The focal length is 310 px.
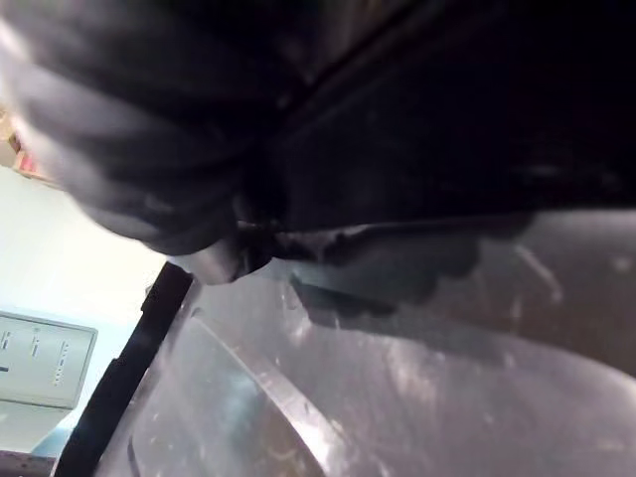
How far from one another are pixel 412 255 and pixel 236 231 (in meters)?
0.056

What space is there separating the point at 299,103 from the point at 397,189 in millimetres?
29

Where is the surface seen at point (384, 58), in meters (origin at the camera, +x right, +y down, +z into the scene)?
(0.015, -0.037, 0.059)

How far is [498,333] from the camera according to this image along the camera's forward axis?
5.3cm

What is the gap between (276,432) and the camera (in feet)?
0.274

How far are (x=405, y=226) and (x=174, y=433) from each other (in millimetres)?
121

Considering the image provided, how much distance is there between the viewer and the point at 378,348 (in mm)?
68

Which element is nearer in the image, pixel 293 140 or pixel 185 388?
pixel 293 140

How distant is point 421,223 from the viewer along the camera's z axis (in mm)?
71

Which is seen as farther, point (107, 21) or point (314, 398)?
point (314, 398)

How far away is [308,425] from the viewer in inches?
2.96

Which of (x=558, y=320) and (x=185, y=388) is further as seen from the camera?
(x=185, y=388)

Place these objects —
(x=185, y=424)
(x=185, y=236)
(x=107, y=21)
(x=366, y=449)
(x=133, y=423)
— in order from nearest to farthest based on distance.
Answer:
1. (x=107, y=21)
2. (x=366, y=449)
3. (x=185, y=236)
4. (x=185, y=424)
5. (x=133, y=423)

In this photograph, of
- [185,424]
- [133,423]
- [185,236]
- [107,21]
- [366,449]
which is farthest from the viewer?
[133,423]

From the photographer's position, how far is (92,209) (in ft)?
0.224

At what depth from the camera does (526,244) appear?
5.5cm

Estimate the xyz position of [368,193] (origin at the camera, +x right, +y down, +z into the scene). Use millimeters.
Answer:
(16, -15, 77)

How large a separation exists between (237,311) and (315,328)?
4.6cm

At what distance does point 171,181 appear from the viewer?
7.3cm

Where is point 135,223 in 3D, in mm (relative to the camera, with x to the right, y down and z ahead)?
(-38, -7, 72)

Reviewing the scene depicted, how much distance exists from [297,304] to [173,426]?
0.082 metres

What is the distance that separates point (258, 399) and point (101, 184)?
0.069 m

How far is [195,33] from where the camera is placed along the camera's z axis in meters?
0.045
